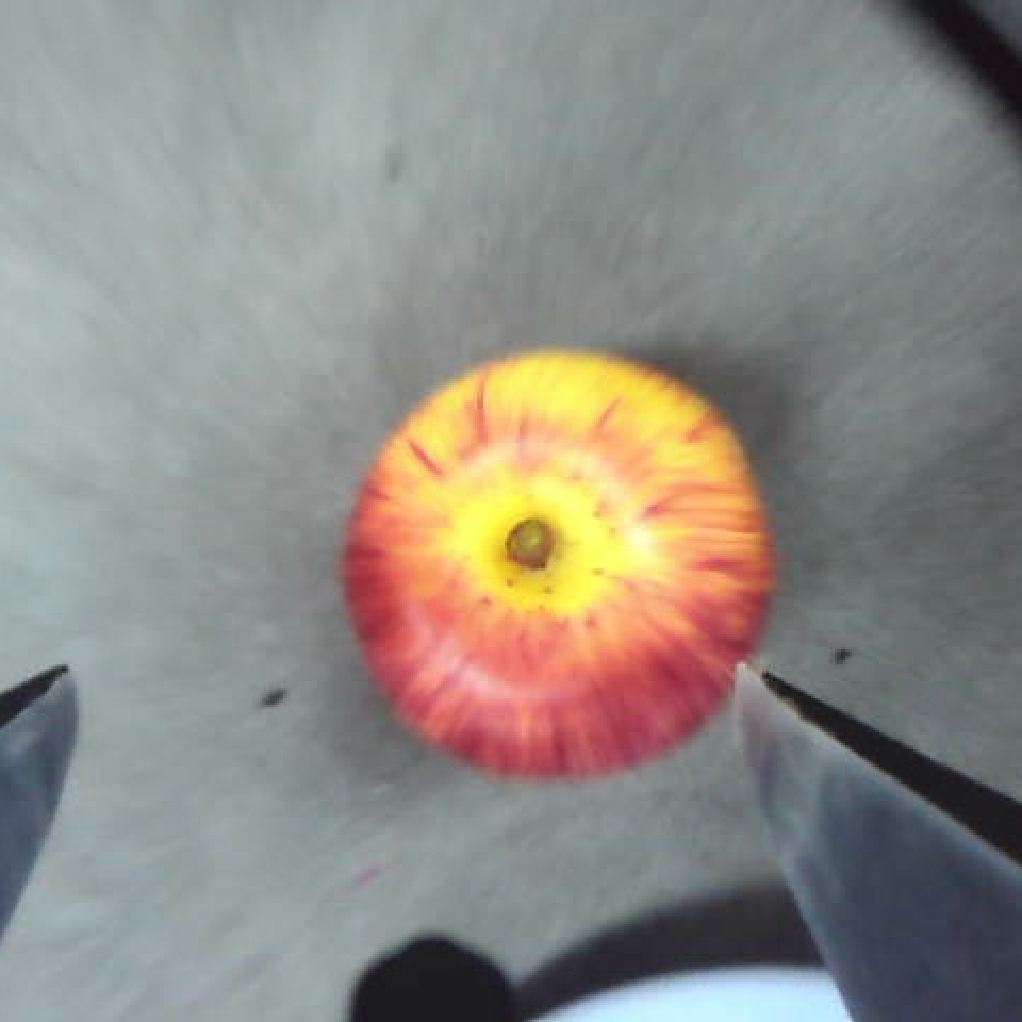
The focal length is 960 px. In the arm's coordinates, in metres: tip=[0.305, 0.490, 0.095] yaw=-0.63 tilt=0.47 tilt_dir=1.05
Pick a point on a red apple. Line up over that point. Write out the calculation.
Red apple: at (556, 558)
Where the gripper would land: (422, 684)
Error right in the picture ≈ 0.020 m
Error up in the picture ≈ 0.020 m
Picture right, in the arm's axes = (cos(yaw), sin(yaw)) = (cos(-0.63), sin(-0.63)) = (0.808, -0.589)
Picture up, in the arm's axes = (-sin(yaw), cos(yaw)) = (0.589, 0.808)
Move = error right · picture right + error up · picture up = 0.020 · (0.808, -0.589) + 0.020 · (0.589, 0.808) = (0.028, 0.004) m
Target = tip + move = (0.305, 0.490) + (0.028, 0.004) = (0.333, 0.494) m
Length of the move = √(0.028² + 0.004²) = 0.028 m
Already lined up (within 0.02 m)? 0.028 ≥ 0.02, so no
